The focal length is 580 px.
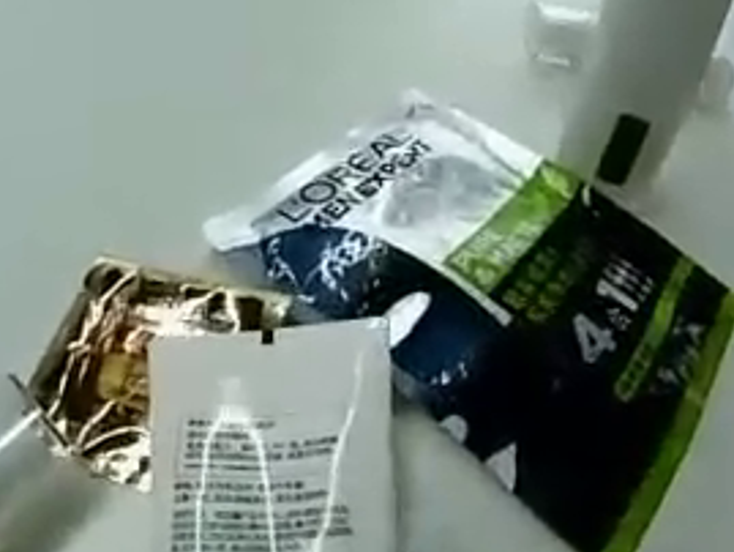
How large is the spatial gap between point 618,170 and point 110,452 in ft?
0.624

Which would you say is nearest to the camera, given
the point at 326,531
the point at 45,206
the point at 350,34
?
the point at 326,531

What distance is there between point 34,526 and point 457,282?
0.135 metres

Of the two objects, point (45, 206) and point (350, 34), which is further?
point (350, 34)

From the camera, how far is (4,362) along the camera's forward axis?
0.470 ft

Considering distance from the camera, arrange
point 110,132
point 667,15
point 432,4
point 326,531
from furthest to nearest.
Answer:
point 432,4 → point 110,132 → point 667,15 → point 326,531

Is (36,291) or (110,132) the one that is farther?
(110,132)

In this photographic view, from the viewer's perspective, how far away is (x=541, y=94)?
258 millimetres

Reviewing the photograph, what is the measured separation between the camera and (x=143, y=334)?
150mm

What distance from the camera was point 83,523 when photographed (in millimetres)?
119

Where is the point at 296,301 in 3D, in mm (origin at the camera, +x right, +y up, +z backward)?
(-20, -7, -164)

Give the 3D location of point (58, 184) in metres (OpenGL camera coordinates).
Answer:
(-0.114, 0.036, -0.192)

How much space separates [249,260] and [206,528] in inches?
3.62

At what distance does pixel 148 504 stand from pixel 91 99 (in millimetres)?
183

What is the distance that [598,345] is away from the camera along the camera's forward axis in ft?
0.540

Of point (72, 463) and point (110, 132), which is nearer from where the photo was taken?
point (72, 463)

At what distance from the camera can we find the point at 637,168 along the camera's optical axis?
0.194 m

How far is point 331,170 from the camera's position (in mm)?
203

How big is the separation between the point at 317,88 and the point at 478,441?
163mm

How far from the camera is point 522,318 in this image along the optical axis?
0.549 feet

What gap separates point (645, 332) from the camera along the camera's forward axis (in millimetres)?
170

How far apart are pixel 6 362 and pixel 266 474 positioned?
0.091m

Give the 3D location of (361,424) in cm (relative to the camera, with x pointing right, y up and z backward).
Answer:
(-0.1, -3.3, -12.4)
